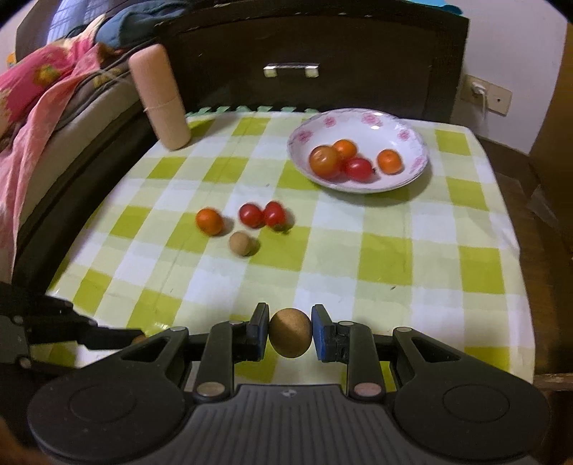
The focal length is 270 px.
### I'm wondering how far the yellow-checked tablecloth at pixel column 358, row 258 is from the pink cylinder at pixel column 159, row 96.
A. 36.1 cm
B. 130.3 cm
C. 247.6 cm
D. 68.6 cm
A. 36.1 cm

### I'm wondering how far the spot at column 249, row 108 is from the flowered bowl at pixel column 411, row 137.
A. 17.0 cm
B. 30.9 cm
B. 30.9 cm

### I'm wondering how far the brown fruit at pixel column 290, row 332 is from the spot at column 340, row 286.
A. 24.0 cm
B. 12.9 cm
B. 12.9 cm

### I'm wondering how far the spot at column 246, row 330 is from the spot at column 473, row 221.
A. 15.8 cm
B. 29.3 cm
B. 29.3 cm

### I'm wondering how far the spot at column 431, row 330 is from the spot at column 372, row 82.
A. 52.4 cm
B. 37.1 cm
B. 37.1 cm

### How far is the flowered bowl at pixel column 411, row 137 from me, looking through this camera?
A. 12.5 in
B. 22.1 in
A. 12.5 in

